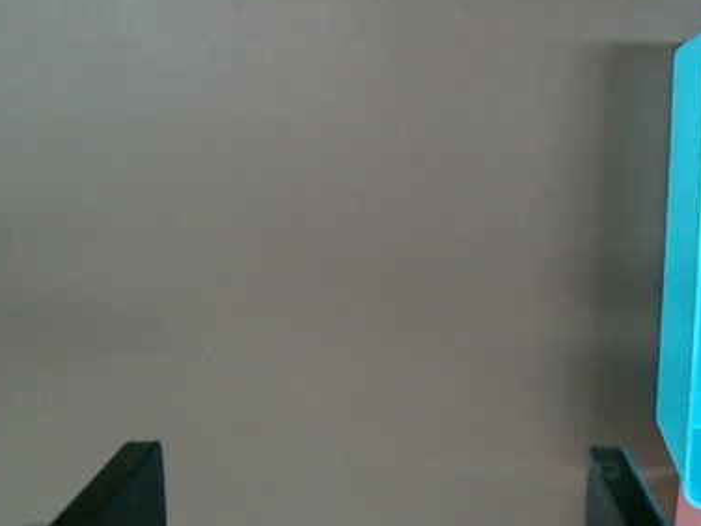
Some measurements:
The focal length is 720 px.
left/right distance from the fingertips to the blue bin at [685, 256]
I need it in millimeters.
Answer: About 186 mm to the right, I think.
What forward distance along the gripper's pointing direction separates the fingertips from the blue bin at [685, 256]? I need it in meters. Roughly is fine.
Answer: Approximately 0.32 m.
